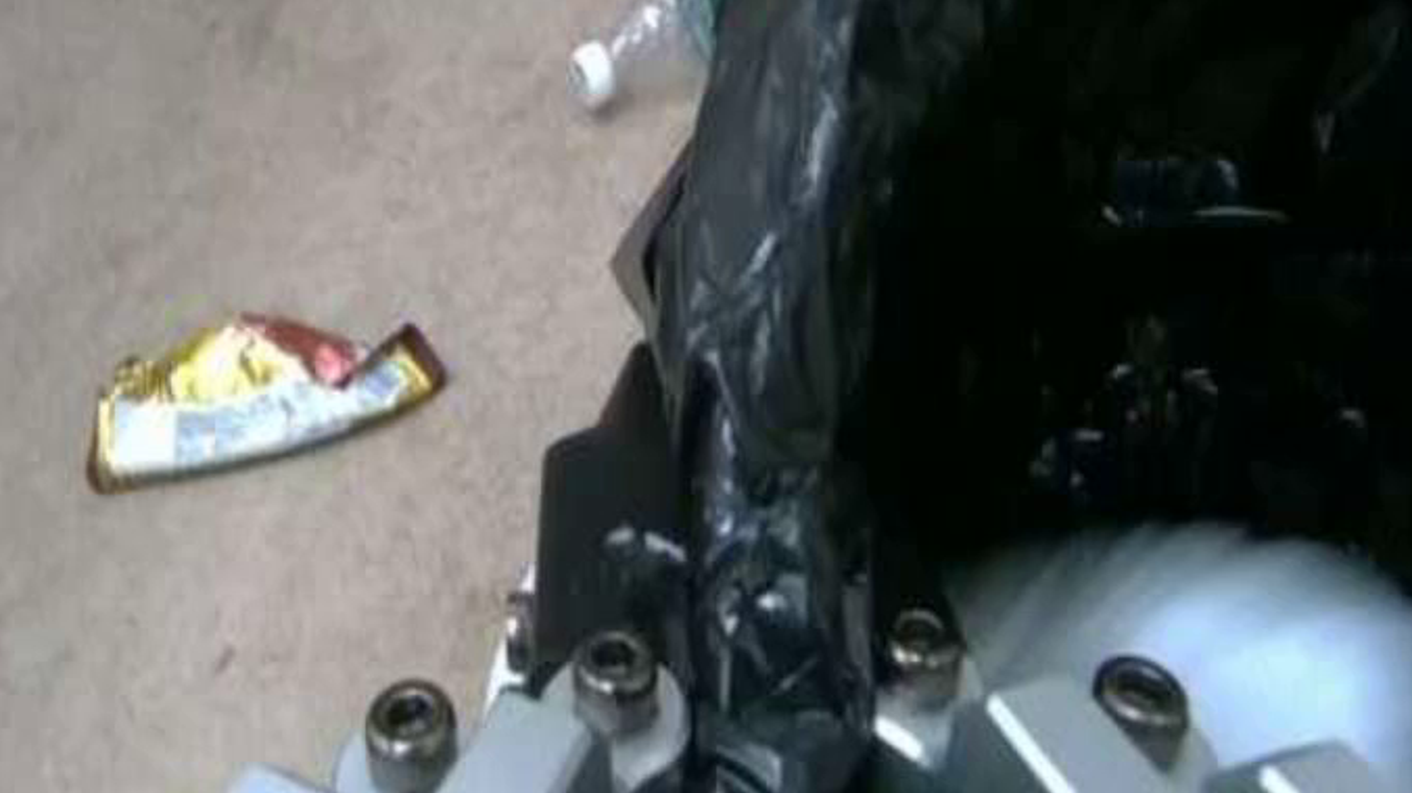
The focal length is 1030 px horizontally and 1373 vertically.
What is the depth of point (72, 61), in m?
0.828
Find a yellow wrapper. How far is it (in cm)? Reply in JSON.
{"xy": [264, 385], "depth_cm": 59.3}
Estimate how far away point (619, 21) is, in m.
0.777
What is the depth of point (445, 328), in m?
0.638
